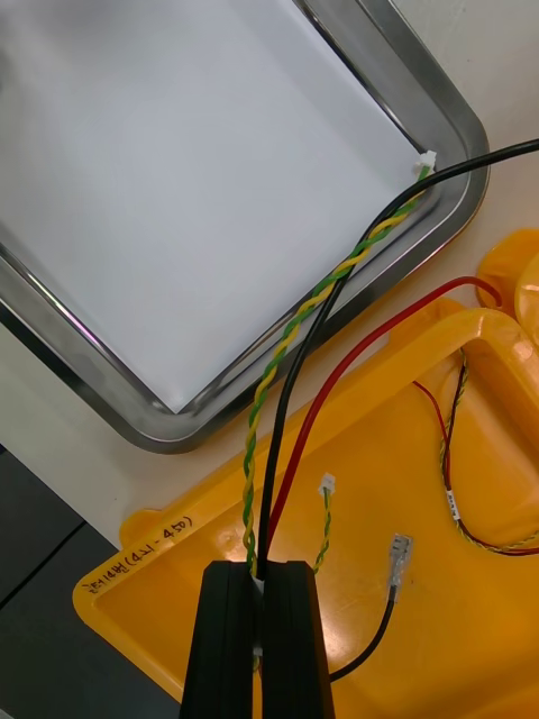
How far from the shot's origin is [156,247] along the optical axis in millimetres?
264

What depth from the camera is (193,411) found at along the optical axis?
28.8 centimetres

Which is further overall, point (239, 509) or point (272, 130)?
point (239, 509)

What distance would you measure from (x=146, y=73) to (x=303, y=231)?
0.12 m

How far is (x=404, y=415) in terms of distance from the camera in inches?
11.29

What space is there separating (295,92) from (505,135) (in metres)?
0.12

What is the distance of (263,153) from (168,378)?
148 mm

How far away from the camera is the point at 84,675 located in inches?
30.59

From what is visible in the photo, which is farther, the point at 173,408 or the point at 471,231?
the point at 173,408

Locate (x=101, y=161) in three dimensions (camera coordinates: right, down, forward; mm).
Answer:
(-90, -113, 251)

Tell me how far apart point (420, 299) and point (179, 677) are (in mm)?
297

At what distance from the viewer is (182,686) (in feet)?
0.97

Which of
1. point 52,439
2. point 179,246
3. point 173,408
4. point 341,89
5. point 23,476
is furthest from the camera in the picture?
point 23,476

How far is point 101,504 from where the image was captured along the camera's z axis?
1.091ft

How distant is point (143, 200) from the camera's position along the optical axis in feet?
0.84

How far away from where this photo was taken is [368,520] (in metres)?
0.31

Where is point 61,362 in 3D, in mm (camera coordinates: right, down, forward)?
(-118, 2, 263)

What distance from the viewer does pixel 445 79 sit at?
19.9 centimetres

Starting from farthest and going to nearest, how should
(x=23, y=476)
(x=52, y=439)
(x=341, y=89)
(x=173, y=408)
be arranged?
(x=23, y=476), (x=52, y=439), (x=173, y=408), (x=341, y=89)

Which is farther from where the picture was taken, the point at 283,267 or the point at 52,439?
the point at 52,439

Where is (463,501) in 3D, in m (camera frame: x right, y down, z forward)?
(0.140, 0.098, 0.303)

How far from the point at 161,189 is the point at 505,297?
7.87 inches

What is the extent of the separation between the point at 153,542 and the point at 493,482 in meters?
0.23
